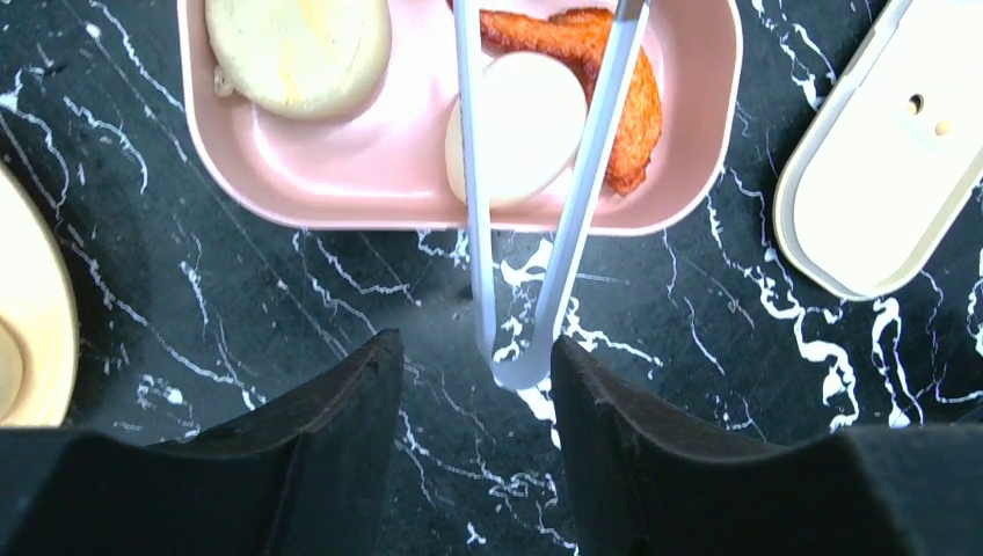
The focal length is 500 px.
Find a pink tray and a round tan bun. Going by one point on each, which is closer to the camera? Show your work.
Pink tray: at (322, 176), depth ≈ 20.0 cm
Round tan bun: at (301, 49), depth ≈ 15.4 cm
Comparison: 15.4 < 20.0
Closer: round tan bun
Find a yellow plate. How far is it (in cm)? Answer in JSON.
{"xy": [38, 319], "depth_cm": 18.7}
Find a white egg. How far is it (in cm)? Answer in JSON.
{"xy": [533, 103], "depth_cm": 17.5}
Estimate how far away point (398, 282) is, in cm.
22.3
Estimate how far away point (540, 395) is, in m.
0.252
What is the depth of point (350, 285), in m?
0.220
